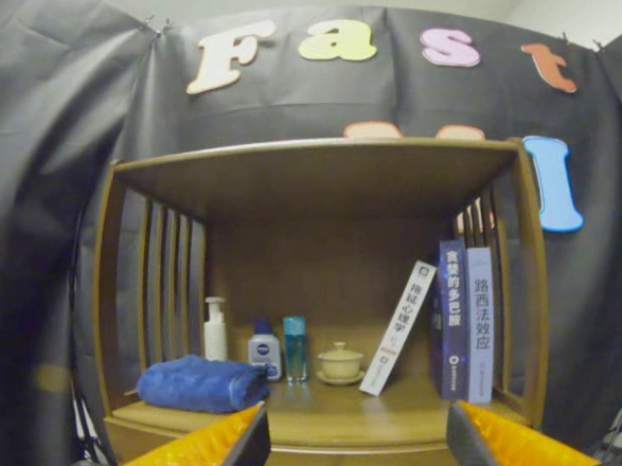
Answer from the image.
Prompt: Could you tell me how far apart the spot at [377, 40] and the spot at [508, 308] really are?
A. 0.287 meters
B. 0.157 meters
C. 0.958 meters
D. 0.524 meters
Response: C.

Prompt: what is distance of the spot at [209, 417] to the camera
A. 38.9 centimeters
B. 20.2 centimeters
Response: A.

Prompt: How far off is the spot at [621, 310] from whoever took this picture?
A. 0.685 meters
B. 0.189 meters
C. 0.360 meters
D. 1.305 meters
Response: A.

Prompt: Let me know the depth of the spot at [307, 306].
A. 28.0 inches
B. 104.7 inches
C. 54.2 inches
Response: A.

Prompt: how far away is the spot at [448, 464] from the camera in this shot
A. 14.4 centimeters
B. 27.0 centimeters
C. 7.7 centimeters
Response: B.

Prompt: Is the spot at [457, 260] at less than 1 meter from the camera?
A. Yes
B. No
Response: A.

